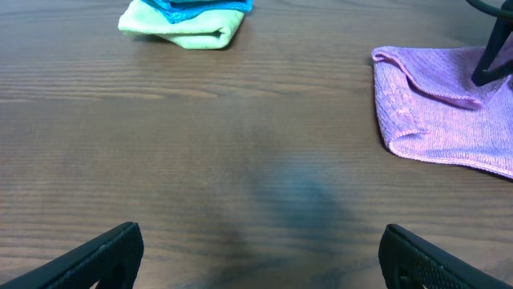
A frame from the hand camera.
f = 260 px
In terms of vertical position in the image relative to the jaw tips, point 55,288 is further down.
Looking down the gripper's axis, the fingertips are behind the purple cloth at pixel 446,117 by 7.7 inches.
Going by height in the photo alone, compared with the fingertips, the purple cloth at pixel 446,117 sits higher.
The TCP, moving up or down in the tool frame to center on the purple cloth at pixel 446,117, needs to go 1.0 inches down.
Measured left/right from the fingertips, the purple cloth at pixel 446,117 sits 8.0 inches to the right.
